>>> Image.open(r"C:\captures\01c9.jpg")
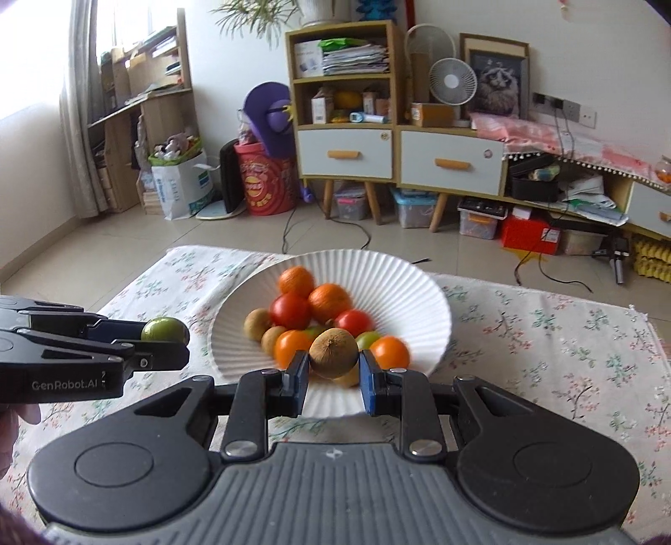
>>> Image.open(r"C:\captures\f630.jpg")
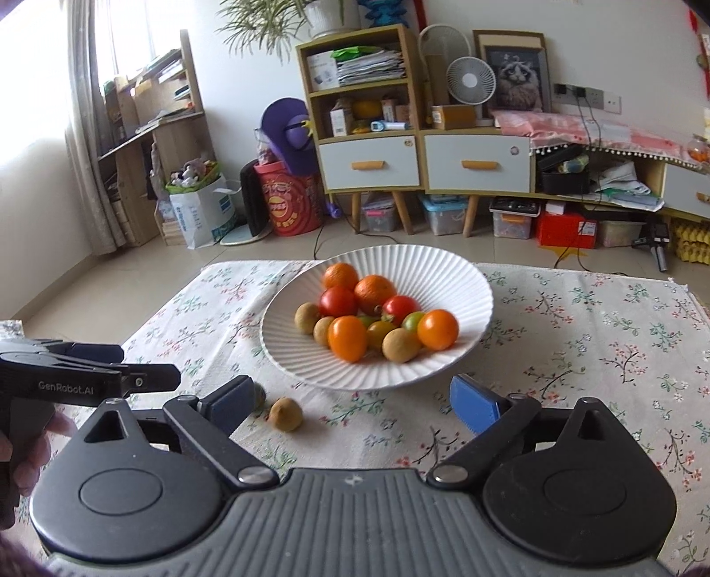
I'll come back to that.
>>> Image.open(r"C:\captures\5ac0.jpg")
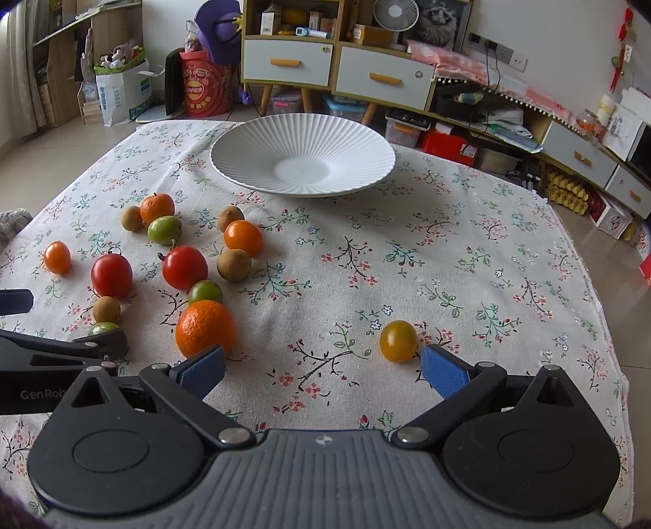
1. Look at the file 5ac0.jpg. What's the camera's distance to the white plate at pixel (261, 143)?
14.2 inches
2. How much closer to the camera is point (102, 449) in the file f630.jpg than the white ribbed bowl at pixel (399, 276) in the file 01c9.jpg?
10.2 inches
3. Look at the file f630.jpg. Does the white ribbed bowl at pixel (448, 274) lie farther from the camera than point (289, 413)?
yes
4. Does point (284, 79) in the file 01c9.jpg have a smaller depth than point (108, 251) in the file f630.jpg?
yes
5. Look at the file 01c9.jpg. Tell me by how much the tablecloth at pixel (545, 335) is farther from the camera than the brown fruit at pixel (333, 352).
5.3 inches
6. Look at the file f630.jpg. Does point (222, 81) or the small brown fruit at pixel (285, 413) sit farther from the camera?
point (222, 81)
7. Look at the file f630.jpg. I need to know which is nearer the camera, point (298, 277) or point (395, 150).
point (298, 277)
